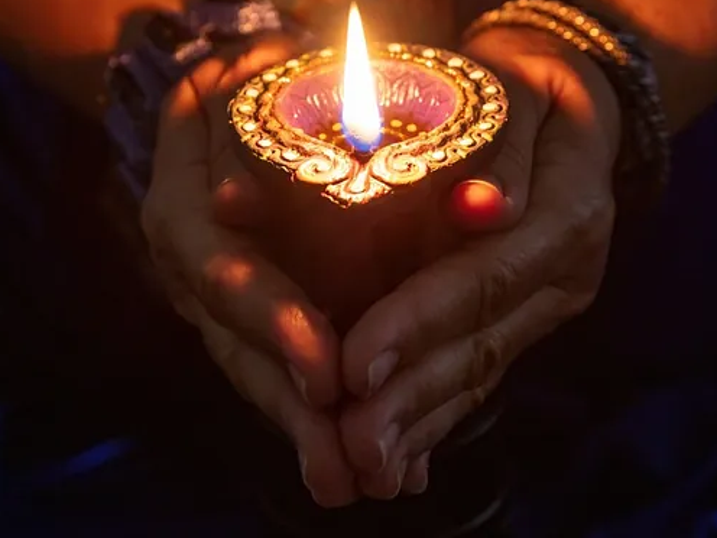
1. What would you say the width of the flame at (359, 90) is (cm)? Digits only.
0.9
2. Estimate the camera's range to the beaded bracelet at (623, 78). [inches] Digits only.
23.6
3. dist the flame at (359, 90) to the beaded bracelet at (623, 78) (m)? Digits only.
0.128
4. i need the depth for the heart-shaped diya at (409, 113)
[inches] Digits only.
21.2
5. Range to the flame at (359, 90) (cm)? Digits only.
50.2
